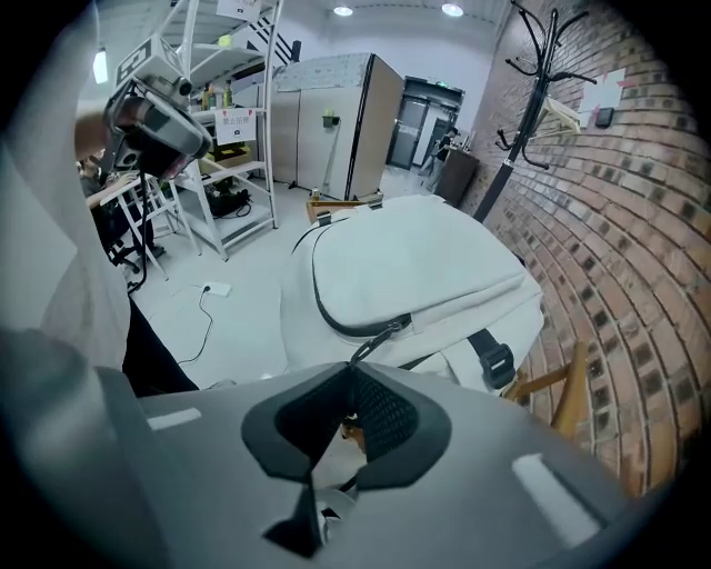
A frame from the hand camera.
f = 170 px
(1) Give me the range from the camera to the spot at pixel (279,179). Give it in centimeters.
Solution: 238.4 cm.
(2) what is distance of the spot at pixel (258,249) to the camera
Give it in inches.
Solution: 49.7 in.
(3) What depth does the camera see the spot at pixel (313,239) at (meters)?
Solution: 0.319 m.
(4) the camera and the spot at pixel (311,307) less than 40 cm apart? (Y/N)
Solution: Y.
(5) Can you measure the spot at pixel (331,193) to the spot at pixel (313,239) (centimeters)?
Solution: 215.0 cm.
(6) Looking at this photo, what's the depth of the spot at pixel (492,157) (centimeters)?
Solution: 135.8 cm.
